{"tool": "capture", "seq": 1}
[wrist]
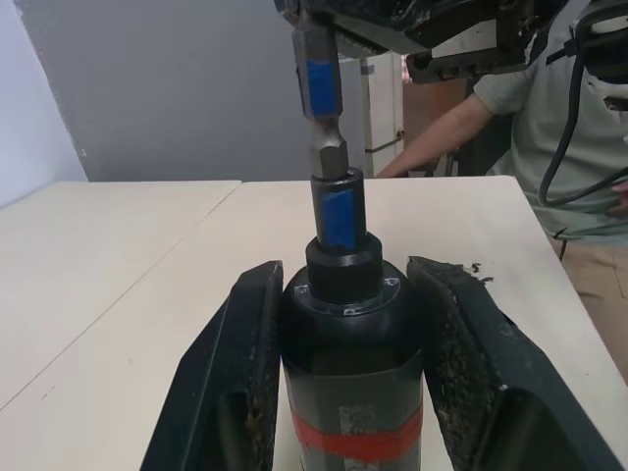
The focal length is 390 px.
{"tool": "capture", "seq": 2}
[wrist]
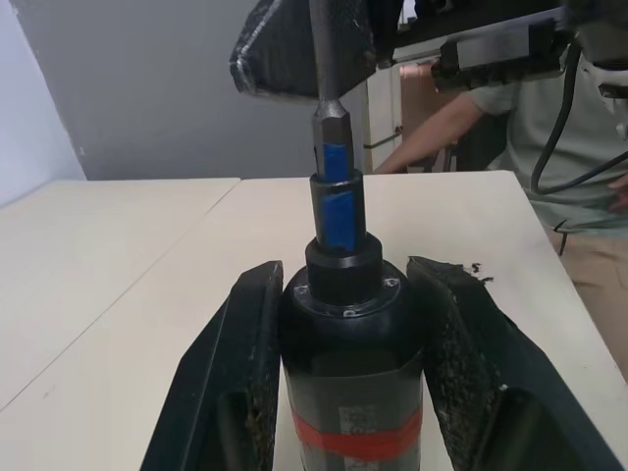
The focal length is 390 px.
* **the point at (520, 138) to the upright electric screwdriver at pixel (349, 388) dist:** 905mm.
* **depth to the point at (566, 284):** 301mm.
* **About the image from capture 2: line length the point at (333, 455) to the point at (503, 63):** 112mm.
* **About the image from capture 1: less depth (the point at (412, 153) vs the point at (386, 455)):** The point at (386, 455).
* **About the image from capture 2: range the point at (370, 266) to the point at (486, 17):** 81mm.
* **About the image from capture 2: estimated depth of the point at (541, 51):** 104mm.
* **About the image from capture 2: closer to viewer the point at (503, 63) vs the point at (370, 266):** The point at (370, 266).
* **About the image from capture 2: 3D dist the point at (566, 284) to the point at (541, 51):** 255mm.
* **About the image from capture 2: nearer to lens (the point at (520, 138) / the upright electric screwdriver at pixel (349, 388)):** The upright electric screwdriver at pixel (349, 388).
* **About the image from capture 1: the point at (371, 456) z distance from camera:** 84mm.
